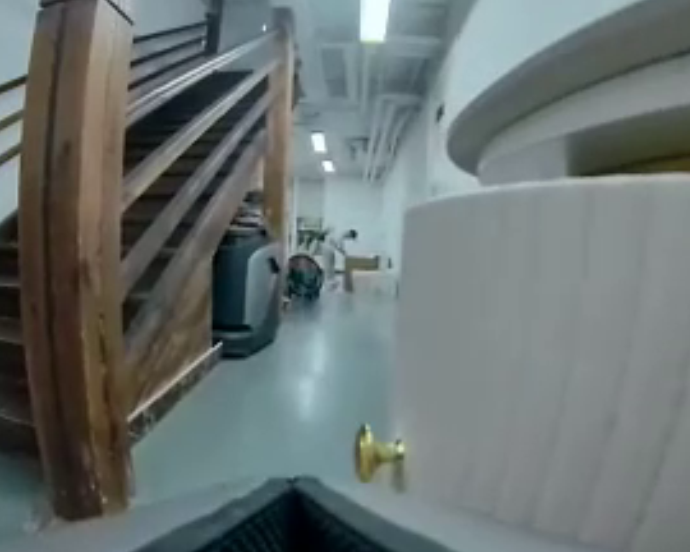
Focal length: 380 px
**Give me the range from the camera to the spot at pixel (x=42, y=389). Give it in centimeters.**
63.5 cm

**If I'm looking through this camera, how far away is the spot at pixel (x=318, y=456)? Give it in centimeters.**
115.9 cm

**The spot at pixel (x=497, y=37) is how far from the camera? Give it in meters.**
1.793 m

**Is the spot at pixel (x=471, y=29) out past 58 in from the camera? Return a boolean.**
True

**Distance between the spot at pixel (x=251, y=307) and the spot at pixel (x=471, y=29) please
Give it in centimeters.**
219.5 cm

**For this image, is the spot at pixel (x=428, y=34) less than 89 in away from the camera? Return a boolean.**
False

